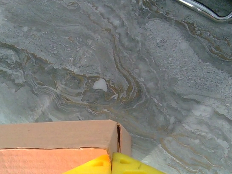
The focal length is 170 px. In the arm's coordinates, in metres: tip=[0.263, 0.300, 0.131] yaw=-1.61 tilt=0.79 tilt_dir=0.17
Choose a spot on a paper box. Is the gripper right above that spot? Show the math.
Paper box: at (45, 142)
Going straight down, the gripper lands at: (130, 159)
Error right in the image ~ -0.044 m
Error up in the image ~ 0.012 m
Image right, in the arm's axes = (cos(yaw), sin(yaw)) = (cos(-1.61), sin(-1.61)) = (-0.039, -0.999)
Image up, in the arm's axes = (-sin(yaw), cos(yaw)) = (0.999, -0.039)
Move = error right * image right + error up * image up = -0.044 * (-0.039, -0.999) + 0.012 * (0.999, -0.039) = (0.014, 0.043) m
Target = tip + move = (0.263, 0.300) + (0.014, 0.043) = (0.277, 0.343) m
Distance to move = sqrt(0.014**2 + 0.043**2) = 0.045 m
Lined up (within 0.02 m)? 0.045 >= 0.02, so no
